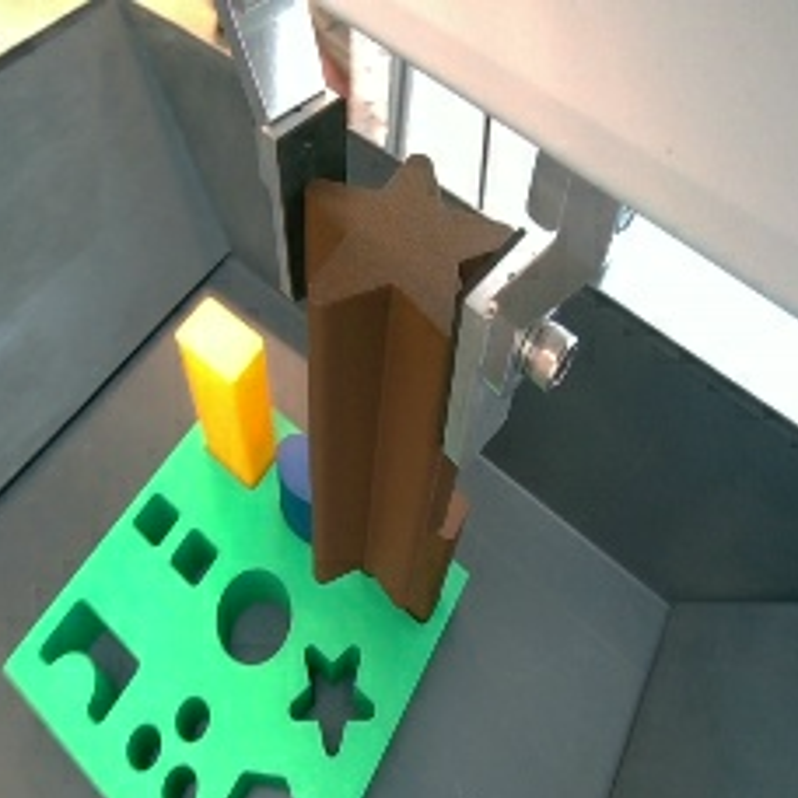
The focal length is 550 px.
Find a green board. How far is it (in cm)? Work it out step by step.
Location: (148, 666)
Edge pixels: (65, 593), (380, 761)
Size in pixels = √((380 - 65)² + (761 - 593)²) = 357 px
Actual size ≈ 23.3 cm
Depth = focal length × actual size / size in pixels = 550 × 23.3 / 357 = 35.9 cm
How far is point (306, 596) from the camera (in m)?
0.387
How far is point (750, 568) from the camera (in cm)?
39.1
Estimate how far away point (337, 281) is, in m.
0.127
